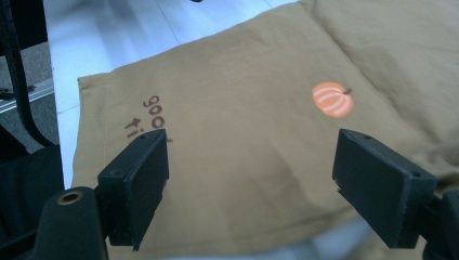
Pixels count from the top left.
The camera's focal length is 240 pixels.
Suppose you stand behind the camera facing the same way. Which shoulder, right or left, is the pumpkin farther from?
left

Which way should I slide the picture under the crop box to centre the pumpkin, right or left?
left

If air were blown at the lettering from the outside inward toward the photo's middle, which way would the lettering be pushed, left or right?
right

Which side of the frame, left or right, is free of the lettering?
right

